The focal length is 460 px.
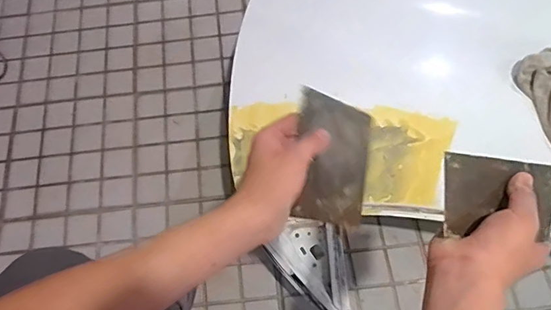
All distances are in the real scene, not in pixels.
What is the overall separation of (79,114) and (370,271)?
32.70 inches

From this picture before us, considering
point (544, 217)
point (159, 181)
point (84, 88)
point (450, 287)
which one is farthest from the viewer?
point (84, 88)

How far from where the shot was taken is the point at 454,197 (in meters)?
0.420

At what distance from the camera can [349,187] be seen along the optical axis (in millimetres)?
471

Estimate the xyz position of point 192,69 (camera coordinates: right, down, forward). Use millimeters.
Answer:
(-228, -233, 1238)

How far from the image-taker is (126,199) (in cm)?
107.6

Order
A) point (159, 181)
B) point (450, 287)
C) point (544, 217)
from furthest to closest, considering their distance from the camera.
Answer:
point (159, 181) > point (544, 217) > point (450, 287)

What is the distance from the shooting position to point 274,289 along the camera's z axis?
971 mm

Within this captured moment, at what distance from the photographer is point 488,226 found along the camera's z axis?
39.3cm

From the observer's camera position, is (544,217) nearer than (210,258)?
No

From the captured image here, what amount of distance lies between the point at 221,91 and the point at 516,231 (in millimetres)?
914

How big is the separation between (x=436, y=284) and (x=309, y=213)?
0.146 metres

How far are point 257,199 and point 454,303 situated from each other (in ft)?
0.590

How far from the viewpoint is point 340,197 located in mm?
473

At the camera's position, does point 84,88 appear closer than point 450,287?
No

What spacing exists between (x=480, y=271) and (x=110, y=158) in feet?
3.048

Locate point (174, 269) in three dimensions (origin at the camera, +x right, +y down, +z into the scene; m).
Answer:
(-0.087, 0.099, 0.387)

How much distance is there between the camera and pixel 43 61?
4.187 feet

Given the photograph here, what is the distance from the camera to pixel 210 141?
114.0cm

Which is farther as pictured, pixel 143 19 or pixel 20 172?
pixel 143 19

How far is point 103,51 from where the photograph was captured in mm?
1275

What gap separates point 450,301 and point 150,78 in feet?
3.392

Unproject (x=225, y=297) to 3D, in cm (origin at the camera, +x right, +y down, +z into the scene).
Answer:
(-10.8, 30.5, 96.9)
